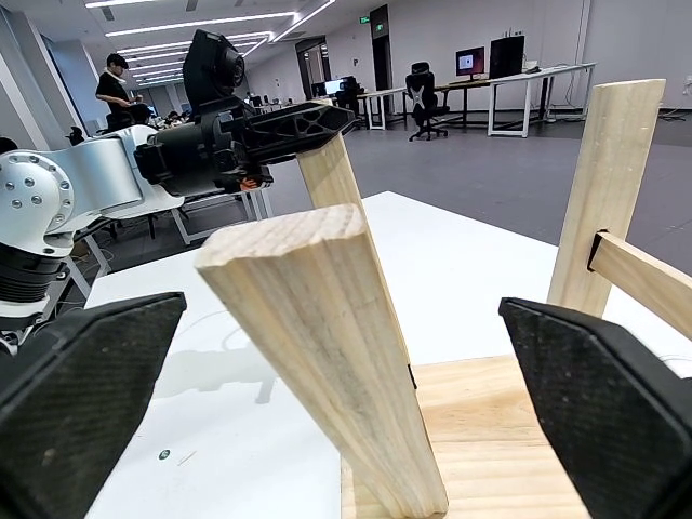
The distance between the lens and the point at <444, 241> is 564 millimeters.
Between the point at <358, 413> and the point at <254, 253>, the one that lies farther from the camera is the point at <358, 413>.
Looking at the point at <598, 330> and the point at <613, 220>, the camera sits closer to the point at <598, 330>.
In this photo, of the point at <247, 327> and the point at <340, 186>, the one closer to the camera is the point at <247, 327>.
